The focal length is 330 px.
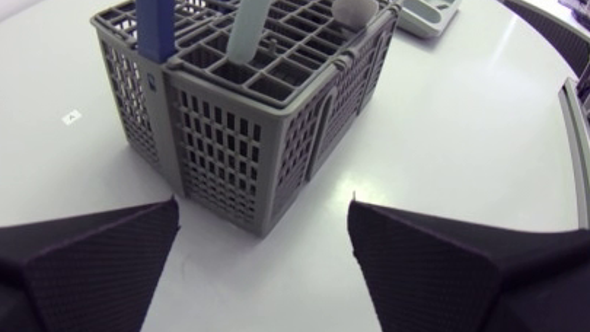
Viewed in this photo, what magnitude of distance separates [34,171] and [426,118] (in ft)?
1.253

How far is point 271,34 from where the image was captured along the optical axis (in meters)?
0.164

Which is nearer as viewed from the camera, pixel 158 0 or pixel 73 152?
pixel 158 0

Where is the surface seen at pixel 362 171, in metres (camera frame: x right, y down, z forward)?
(0.056, 0.005, 0.273)

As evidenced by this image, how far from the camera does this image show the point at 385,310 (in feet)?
0.282

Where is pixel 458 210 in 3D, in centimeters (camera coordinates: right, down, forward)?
(14.1, 4.2, 26.0)

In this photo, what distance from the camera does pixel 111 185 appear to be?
0.743ft

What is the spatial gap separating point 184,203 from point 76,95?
0.181 metres

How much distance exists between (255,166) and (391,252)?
93mm

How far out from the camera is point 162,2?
0.388ft

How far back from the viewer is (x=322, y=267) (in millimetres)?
216

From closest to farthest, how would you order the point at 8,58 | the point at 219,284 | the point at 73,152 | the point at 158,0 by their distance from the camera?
the point at 158,0, the point at 219,284, the point at 73,152, the point at 8,58

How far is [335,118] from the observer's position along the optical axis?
9.15 inches

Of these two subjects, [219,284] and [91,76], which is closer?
[219,284]

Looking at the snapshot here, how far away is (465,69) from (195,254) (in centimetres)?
42.6

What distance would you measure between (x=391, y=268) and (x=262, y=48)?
0.383 ft

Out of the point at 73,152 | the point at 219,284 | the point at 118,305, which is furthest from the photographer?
the point at 73,152

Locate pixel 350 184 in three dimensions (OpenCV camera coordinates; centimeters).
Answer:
(4.5, 1.5, 26.4)

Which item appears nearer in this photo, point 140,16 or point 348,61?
point 140,16

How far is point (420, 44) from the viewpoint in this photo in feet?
1.455

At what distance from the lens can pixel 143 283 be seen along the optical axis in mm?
79

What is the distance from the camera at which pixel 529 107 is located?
38.9cm

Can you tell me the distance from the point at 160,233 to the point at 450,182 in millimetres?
261
